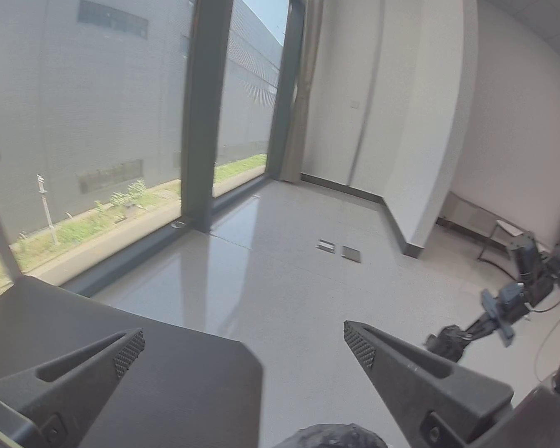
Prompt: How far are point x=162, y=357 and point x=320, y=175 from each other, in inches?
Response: 106.7

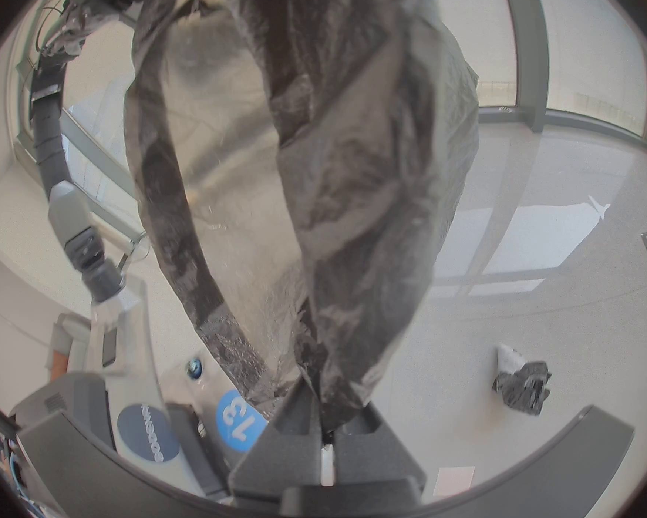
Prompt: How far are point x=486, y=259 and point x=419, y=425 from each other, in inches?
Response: 17.4

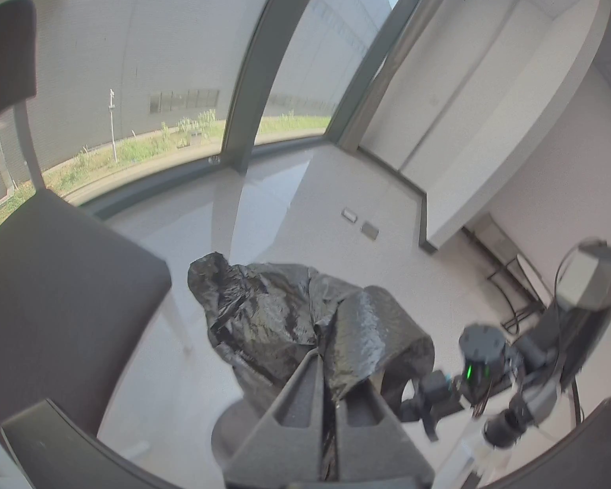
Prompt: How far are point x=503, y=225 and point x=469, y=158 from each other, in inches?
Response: 41.1

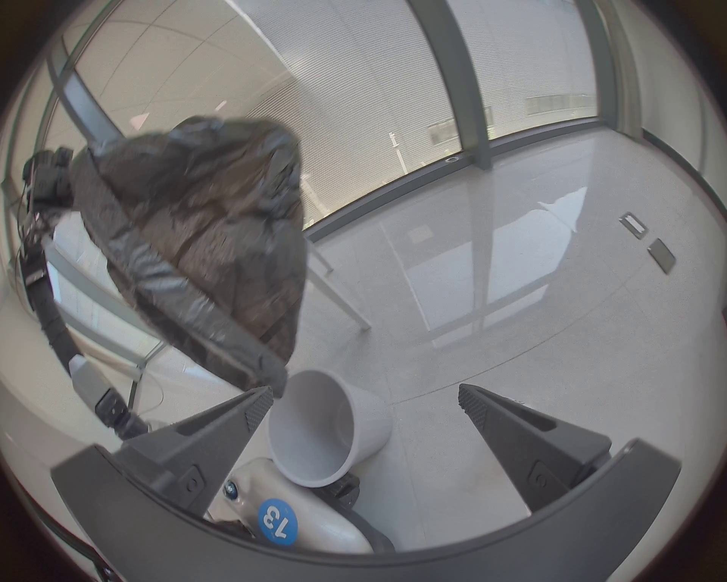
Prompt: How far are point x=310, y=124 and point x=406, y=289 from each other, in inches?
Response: 33.2

